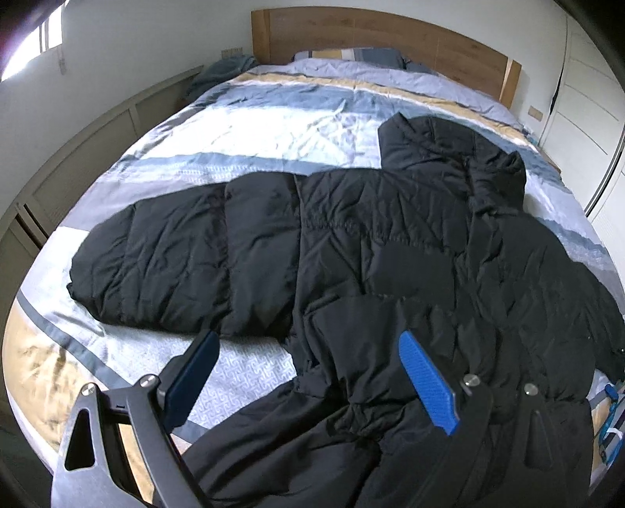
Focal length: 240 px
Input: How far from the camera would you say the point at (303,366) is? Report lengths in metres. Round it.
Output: I'd estimate 0.19 m.
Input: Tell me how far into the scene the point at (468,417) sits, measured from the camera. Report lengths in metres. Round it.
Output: I'd say 0.05 m.
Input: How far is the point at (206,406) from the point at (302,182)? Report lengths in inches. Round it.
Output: I get 11 in.
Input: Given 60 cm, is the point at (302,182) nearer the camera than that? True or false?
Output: True.
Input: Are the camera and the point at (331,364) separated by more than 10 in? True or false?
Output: False.
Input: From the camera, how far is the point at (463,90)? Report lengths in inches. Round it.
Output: It's about 35 in away.
